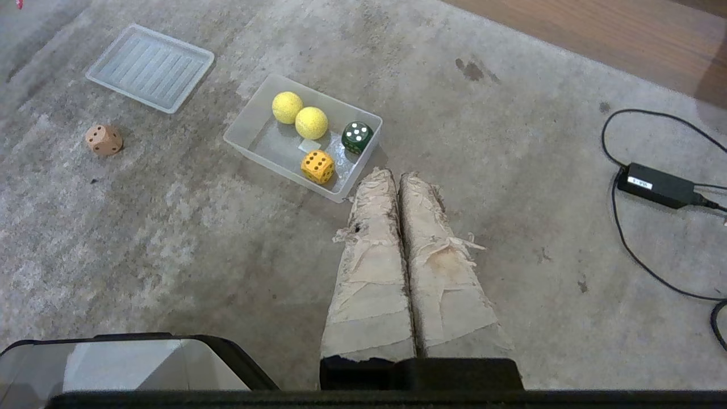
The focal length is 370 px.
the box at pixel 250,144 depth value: 31.3in
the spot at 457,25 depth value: 34.1in
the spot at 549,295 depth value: 25.4in
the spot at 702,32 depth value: 32.5in
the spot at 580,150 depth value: 29.1in
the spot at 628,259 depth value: 26.0in
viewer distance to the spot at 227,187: 29.9in
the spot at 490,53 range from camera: 32.8in
